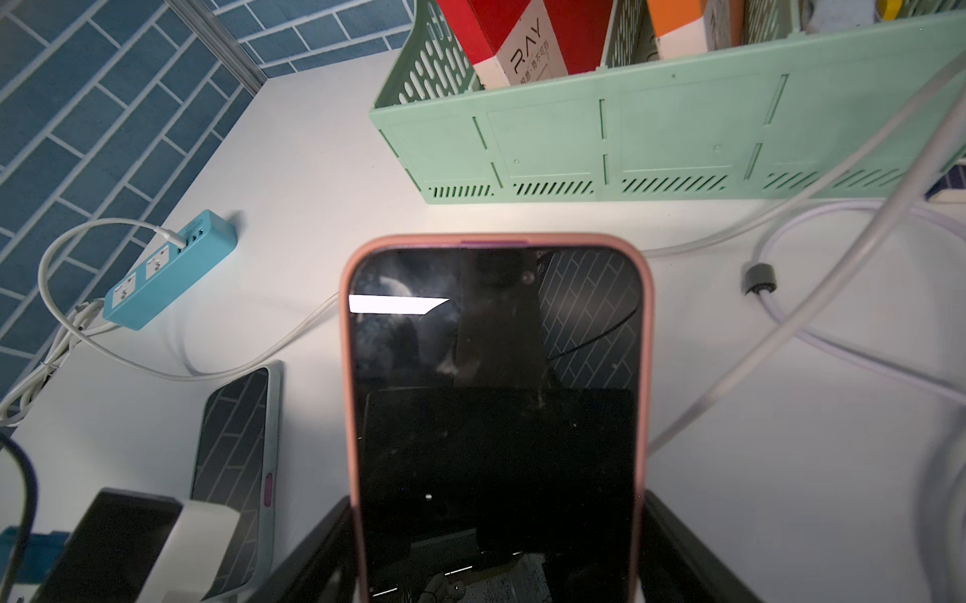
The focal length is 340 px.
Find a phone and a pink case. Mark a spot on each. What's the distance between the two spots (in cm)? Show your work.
Phone: pixel (498, 329), depth ≈ 8.2 cm
Pink case: pixel (568, 239), depth ≈ 7.9 cm
Difference across the image ≈ 2.6 cm
Depth difference = 8.2 - 7.9 = 0.3 cm
Total distance = √(difference across the image² + depth difference²) = √(2.6² + 0.3²) = 2.6 cm
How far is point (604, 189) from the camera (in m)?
0.244
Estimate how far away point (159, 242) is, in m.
0.486
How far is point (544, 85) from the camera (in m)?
0.190
